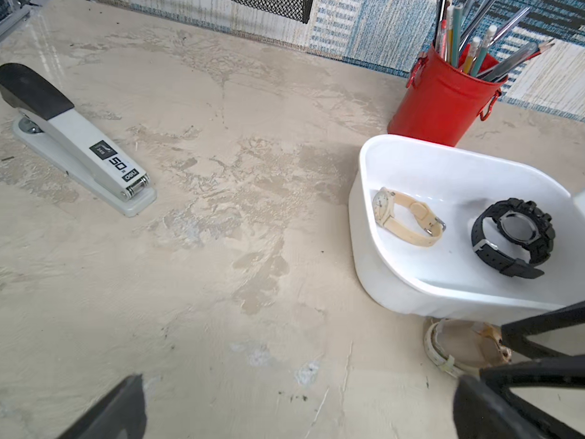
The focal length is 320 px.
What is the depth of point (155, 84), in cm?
37.9
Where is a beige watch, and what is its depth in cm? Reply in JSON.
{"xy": [387, 197], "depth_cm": 32.8}
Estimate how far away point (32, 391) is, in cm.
18.8
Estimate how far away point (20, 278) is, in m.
0.22
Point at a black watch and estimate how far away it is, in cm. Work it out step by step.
Position in the image: (535, 242)
Edge pixels: (499, 272), (526, 201)
Size in pixels = √((526 - 499)² + (272 - 201)²) = 76 px
Real size ≈ 7.9 cm
Distance from the camera = focal length · real size / size in pixels = 320 · 7.9 / 76 = 33.3 cm
